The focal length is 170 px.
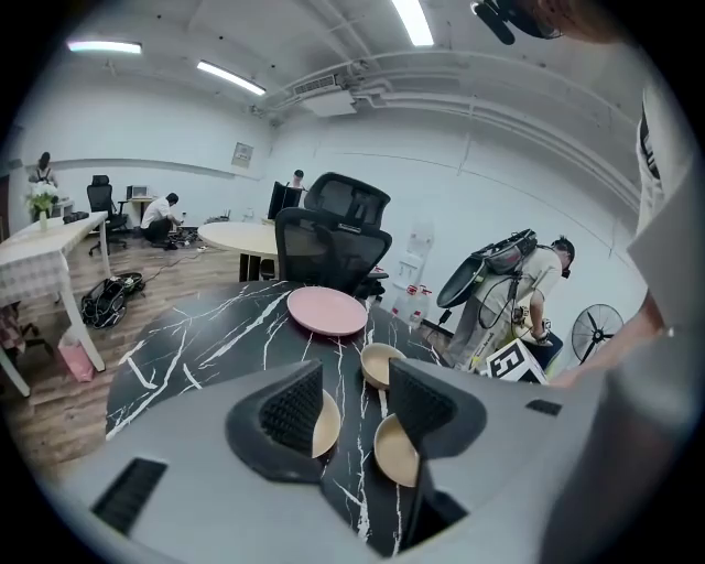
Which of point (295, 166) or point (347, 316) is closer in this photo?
point (347, 316)

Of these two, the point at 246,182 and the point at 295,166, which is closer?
the point at 295,166

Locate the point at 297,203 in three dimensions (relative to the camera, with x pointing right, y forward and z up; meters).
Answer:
(-0.697, 1.933, 0.990)

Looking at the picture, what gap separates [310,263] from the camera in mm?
707

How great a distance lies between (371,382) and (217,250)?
3.162m

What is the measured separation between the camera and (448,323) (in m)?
2.025

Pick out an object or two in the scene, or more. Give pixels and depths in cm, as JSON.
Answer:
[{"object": "black office chair", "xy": [332, 234], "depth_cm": 62.1}]

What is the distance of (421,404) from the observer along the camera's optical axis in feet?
0.201

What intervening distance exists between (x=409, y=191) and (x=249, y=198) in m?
3.823

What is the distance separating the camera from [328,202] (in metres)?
0.578

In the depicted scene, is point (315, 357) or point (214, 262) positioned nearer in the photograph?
point (315, 357)

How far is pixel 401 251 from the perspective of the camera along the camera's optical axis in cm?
219.1

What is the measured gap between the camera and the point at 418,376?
69 millimetres

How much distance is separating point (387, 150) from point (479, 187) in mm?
1411

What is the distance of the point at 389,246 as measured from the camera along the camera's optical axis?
77.6 centimetres

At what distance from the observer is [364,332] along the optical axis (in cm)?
48.6

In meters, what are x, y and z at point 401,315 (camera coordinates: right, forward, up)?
(0.557, 1.847, -0.395)

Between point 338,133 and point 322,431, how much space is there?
3.651m
